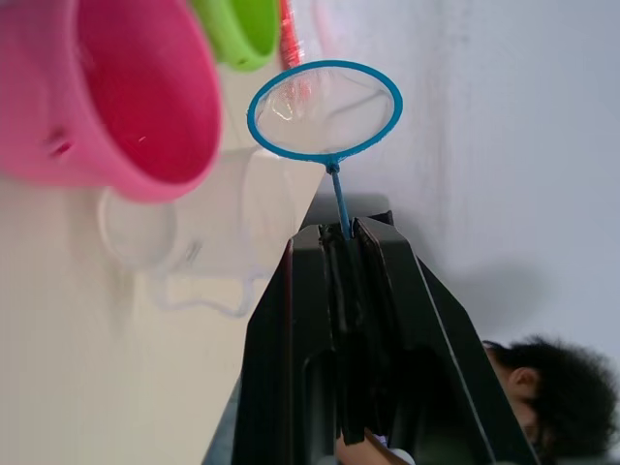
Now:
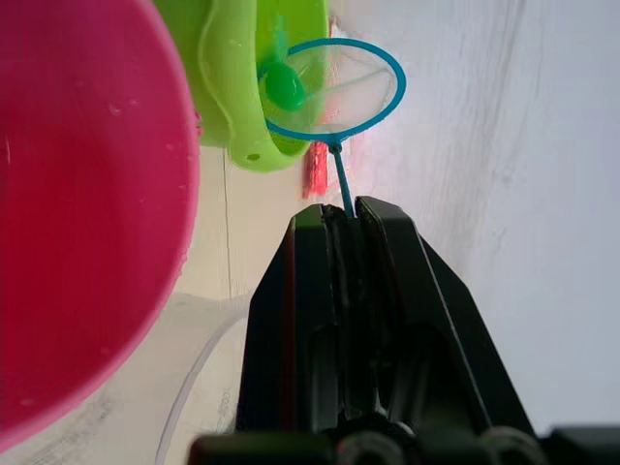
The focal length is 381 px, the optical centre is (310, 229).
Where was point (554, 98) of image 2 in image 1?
out of view
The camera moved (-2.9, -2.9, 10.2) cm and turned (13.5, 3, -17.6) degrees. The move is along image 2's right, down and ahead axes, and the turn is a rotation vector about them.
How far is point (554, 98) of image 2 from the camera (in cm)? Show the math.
Match in image 1: out of view, so can't triangulate
Depth ≈ 57.7 cm
